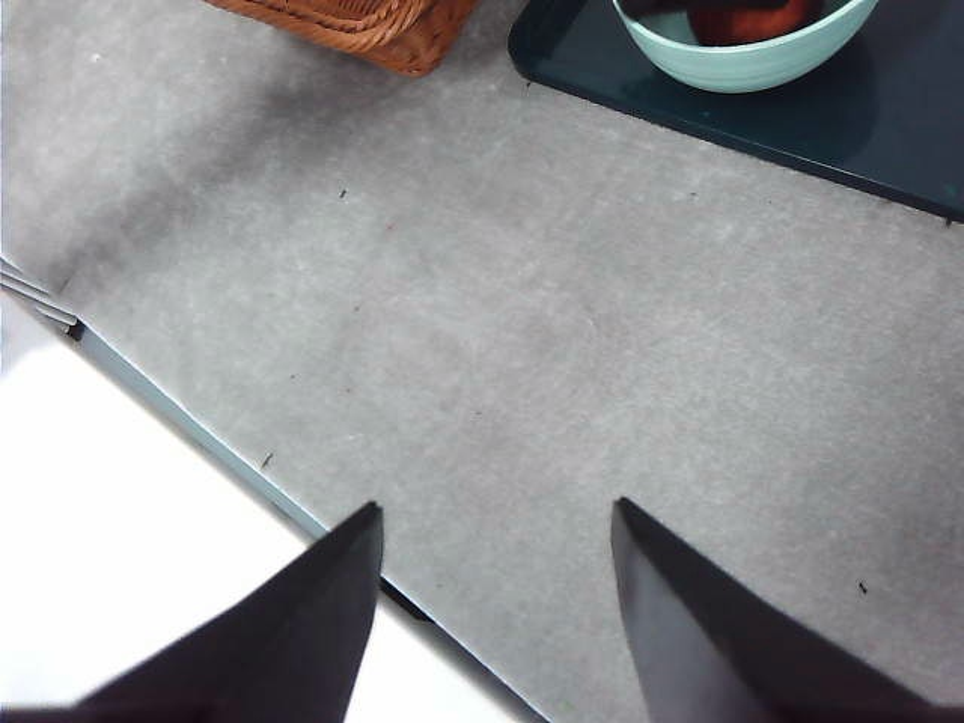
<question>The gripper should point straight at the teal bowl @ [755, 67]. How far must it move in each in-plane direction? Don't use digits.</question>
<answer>Right: ten centimetres, then up: eight centimetres.</answer>
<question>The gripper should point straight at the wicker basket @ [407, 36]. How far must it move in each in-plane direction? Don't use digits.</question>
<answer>Left: five centimetres, then up: ten centimetres.</answer>
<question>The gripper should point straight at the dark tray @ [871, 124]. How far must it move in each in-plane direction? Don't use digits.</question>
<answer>Right: sixteen centimetres, then up: six centimetres.</answer>
